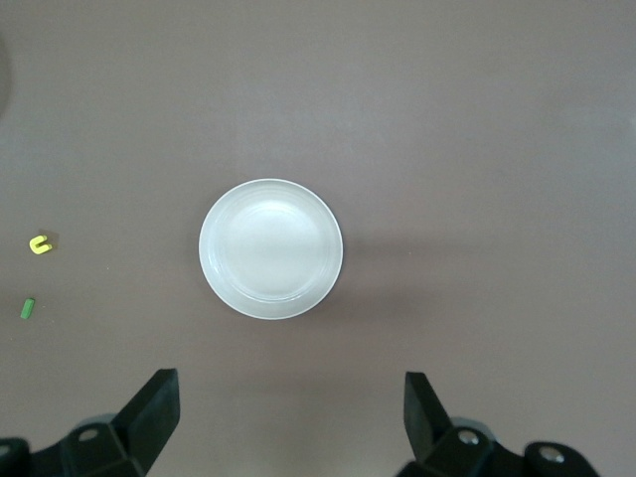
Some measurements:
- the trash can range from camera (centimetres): can't see any trash can
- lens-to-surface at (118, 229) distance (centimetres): 55.4
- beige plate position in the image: (270, 249)
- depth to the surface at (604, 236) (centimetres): 54.4
